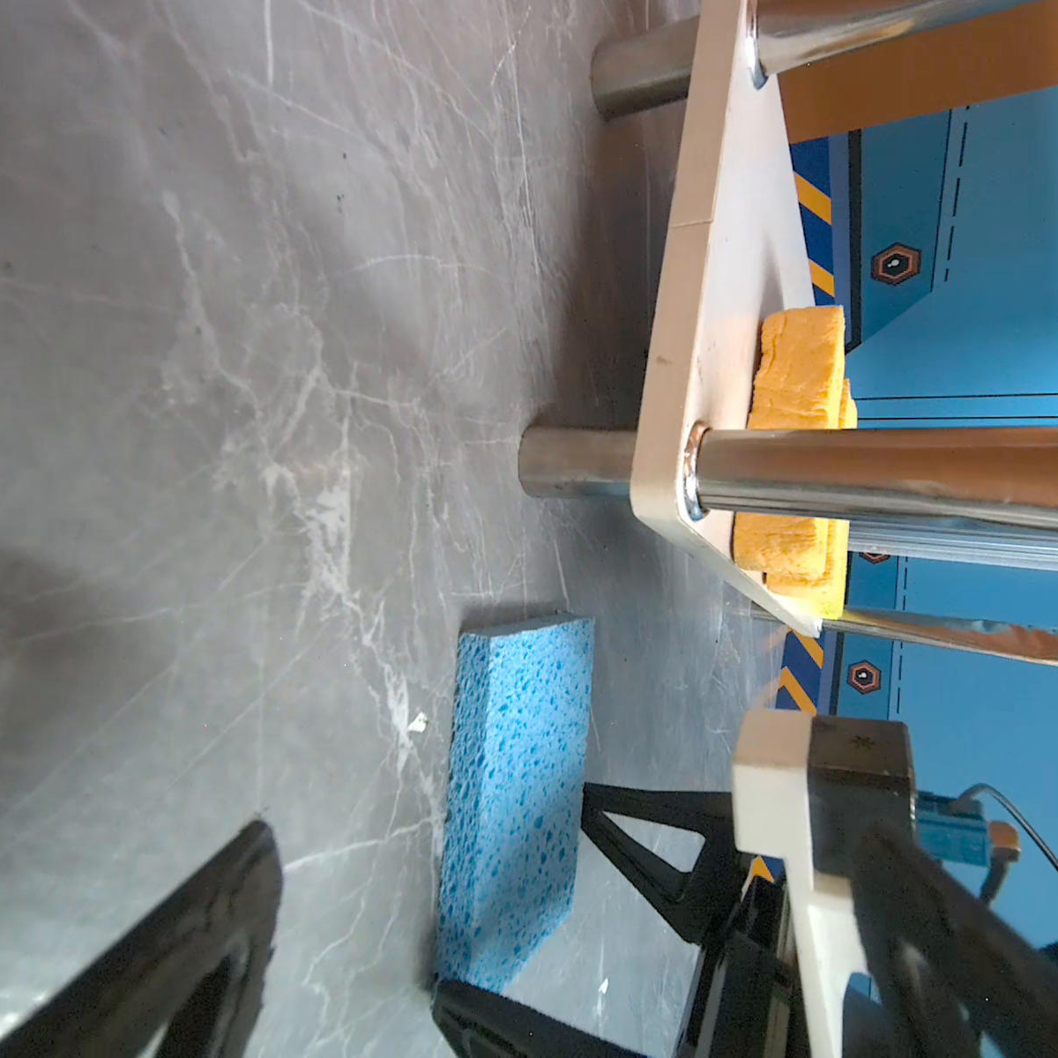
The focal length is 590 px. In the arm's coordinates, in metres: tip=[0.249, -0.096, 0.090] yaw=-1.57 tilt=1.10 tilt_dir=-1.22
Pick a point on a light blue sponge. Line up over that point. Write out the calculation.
Light blue sponge: at (523, 666)
Where the gripper would land: (239, 736)
Offset right in the image ≈ 0.091 m
Offset up in the image ≈ -0.013 m (measured parallel to the ground, though from here the point appears above the landing spot)
Image right, in the arm's axes = (cos(yaw), sin(yaw)) = (cos(-1.57), sin(-1.57)) = (0.001, -1.000)
Image up, in the arm's axes = (-sin(yaw), cos(yaw)) = (1.000, 0.001)
Move = offset right × image right + offset up × image up = 0.091 × (0.001, -1.000) + (-0.013) × (1.000, 0.001) = (-0.013, -0.091) m
Goal = tip + move = (0.249, -0.096) + (-0.013, -0.091) = (0.236, -0.187) m
Distance to move = √((-0.013)² + (-0.091)²) = 0.092 m
Lined up before the move (within 0.02 m)? 0.092 ≥ 0.02, so no
